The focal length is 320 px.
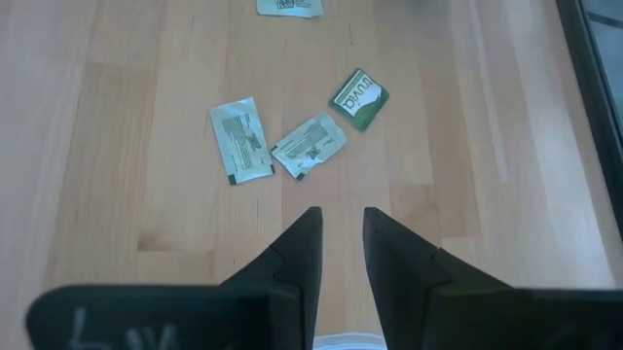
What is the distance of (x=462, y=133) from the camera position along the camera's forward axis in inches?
12.30

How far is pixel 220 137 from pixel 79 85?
99 mm

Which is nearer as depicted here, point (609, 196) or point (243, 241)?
point (243, 241)

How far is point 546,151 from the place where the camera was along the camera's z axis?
34.5 cm

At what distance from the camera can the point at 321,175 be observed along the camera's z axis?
9.92 inches

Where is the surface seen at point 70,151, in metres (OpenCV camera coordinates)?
(-0.154, -0.015, 0.200)

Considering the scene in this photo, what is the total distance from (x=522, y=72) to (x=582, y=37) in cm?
11.3

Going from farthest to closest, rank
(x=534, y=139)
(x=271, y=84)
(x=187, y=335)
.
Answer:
(x=534, y=139)
(x=271, y=84)
(x=187, y=335)

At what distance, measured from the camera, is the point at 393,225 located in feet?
0.286

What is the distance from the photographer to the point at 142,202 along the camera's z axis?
0.206 m

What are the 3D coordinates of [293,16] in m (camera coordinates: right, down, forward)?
(-0.016, -0.143, 0.283)

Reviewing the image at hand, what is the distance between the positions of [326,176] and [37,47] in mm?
219

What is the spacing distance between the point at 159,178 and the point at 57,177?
0.190 feet

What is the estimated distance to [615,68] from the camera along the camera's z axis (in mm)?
385

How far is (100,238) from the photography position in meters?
0.194

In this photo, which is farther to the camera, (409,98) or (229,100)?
(409,98)

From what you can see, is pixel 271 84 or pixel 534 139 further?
pixel 534 139

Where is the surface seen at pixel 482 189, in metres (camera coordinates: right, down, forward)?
(0.165, 0.014, 0.302)

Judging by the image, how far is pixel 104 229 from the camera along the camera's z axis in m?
0.196

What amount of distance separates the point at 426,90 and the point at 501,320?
0.993 ft

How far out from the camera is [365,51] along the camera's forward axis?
299 mm

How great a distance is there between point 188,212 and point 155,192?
0.025m

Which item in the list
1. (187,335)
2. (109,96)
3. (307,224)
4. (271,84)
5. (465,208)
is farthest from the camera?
(465,208)
